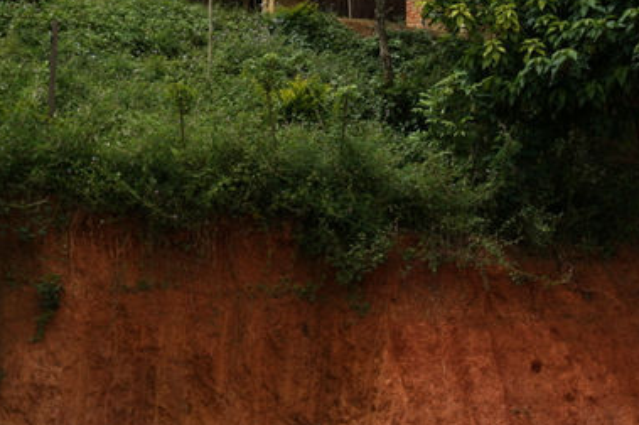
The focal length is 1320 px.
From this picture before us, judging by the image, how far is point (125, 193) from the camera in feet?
44.1

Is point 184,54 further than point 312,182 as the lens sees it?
Yes

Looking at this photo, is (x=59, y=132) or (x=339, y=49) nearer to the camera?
(x=59, y=132)

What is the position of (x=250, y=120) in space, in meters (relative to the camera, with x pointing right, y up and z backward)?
(-0.79, 1.05, -15.12)

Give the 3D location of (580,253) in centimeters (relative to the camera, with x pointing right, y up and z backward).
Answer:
(284, -43, -1508)

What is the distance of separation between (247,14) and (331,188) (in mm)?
7204

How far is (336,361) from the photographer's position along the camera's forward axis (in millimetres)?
13855

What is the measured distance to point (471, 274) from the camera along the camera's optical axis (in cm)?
1439

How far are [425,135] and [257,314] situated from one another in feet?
11.0

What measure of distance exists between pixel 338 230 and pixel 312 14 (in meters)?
6.62

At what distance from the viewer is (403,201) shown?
1437 centimetres

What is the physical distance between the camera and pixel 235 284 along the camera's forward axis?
13821 mm

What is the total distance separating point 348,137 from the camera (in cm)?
1476

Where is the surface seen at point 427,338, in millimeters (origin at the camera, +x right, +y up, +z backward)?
(1090, -1280, -13995)

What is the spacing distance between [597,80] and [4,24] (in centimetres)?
900

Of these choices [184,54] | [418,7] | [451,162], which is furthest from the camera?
[418,7]

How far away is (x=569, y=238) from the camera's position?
15136 mm

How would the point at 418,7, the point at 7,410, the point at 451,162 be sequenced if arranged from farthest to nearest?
the point at 418,7 > the point at 451,162 > the point at 7,410

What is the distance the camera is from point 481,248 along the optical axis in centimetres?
1438

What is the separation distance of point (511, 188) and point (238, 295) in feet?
11.0

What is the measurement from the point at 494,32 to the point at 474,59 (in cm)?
37

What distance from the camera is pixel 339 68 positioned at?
59.6ft

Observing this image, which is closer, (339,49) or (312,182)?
(312,182)
